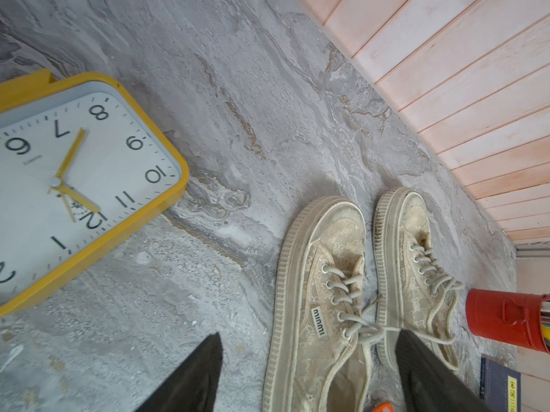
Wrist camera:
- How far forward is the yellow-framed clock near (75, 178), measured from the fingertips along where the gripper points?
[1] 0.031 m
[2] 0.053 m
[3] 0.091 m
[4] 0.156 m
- 3
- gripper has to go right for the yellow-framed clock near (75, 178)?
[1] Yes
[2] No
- 2
